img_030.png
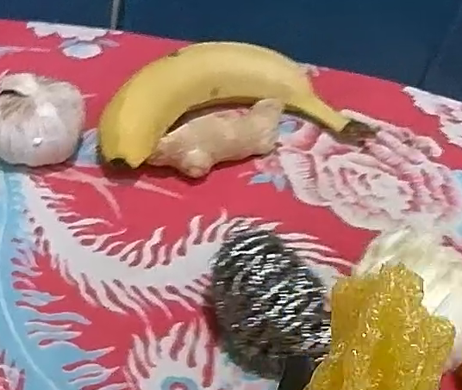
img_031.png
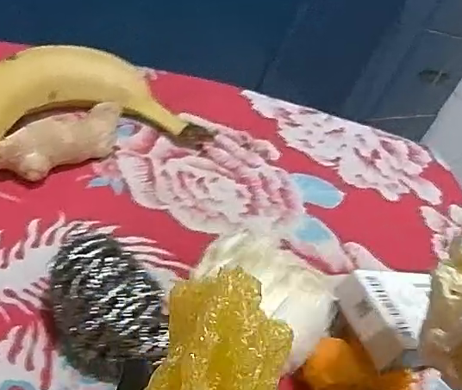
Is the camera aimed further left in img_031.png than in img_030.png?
no

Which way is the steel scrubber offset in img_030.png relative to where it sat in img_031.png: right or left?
right

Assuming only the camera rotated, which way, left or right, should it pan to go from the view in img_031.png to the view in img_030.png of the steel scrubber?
left

